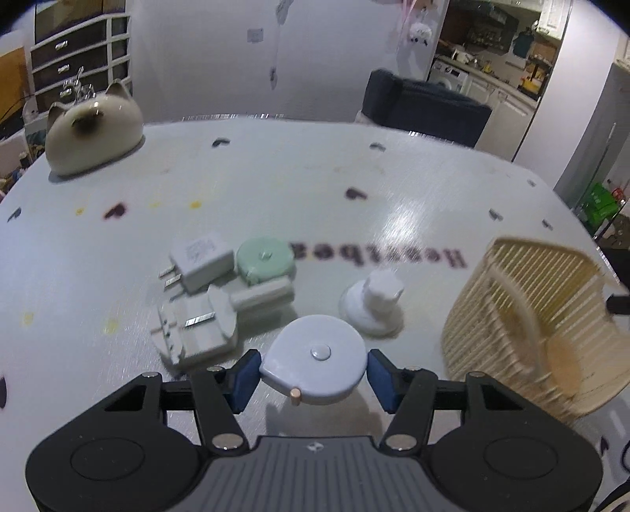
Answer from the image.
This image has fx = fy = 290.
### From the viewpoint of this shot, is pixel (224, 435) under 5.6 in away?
yes

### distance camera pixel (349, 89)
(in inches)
approx. 36.8 in

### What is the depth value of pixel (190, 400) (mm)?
approx. 88 mm

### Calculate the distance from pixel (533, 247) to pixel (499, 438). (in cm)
approx. 20.2 cm

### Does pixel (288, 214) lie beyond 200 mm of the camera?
yes

